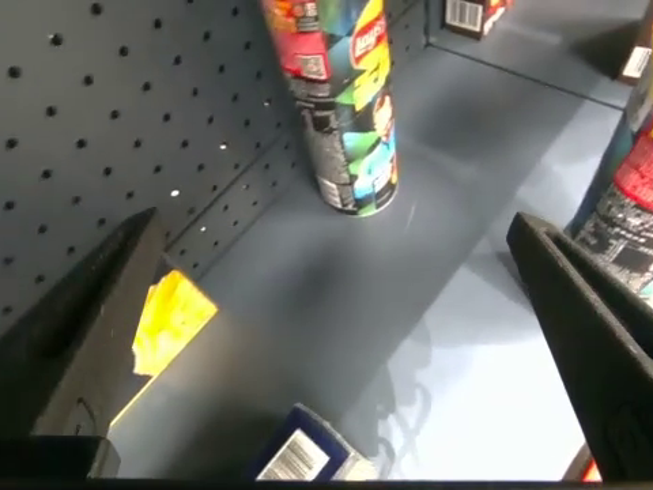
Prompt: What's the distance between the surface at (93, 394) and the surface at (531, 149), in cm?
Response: 39.8 cm.

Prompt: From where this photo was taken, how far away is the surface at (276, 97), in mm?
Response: 354 mm.

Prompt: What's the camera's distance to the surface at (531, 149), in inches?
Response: 15.5 in.

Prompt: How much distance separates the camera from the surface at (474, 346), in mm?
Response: 316 mm.

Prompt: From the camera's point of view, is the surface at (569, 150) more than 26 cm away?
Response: Yes.

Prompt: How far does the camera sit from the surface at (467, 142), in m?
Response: 0.406 m.

